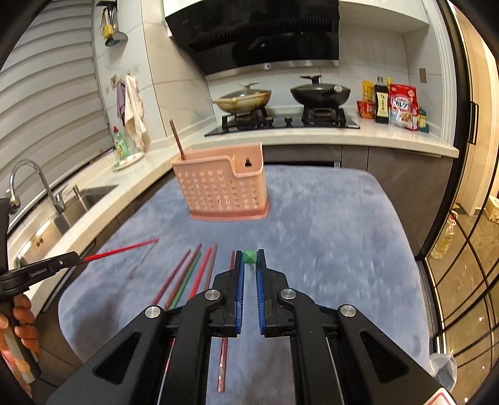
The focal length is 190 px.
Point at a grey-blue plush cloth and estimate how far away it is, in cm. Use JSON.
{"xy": [331, 231], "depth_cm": 34.5}
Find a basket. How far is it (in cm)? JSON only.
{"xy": [222, 182], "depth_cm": 36.9}
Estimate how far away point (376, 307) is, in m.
0.206
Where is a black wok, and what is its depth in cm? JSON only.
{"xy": [317, 94], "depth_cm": 73.3}
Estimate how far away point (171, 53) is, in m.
0.759
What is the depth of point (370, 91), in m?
0.882
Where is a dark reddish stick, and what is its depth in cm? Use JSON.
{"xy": [177, 267], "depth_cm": 32.6}
